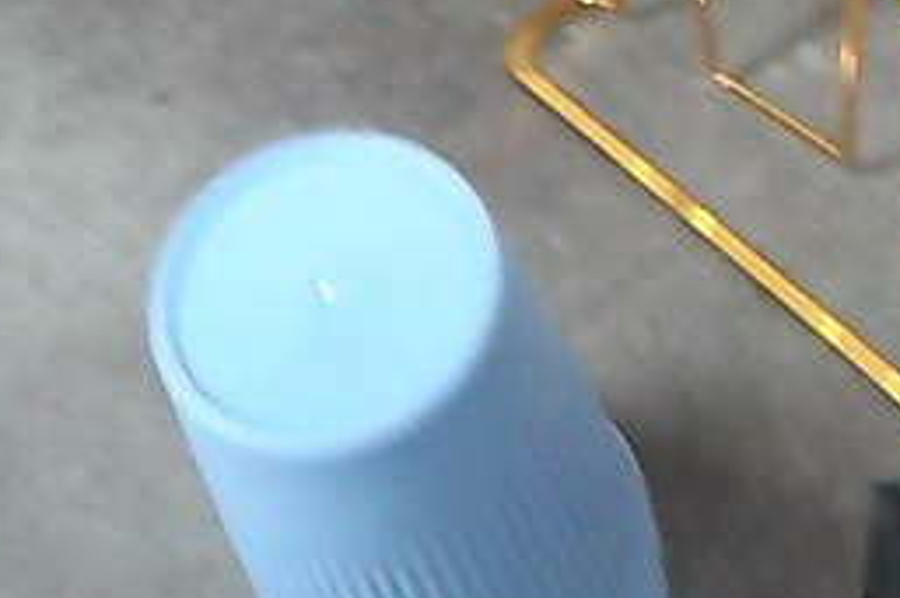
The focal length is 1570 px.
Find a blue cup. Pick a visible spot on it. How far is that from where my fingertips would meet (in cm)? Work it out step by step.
Where the fingertips would meet: at (432, 541), depth ~ 12.3 cm
Blue cup: at (411, 456), depth ~ 24.0 cm
Forward = object depth - fingertip depth = 24.0 - 12.3 = 11.7 cm
Right of the fingertips ~ -0.2 cm
Down from the fingertips ~ 1.5 cm
Total distance = sqrt(forward**2 + right**2 + down**2) = sqrt(11.7**2 + (-0.2)**2 + 1.5**2) = 11.8 cm
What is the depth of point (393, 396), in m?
0.238
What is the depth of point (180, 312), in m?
0.251
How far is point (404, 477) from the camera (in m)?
0.243
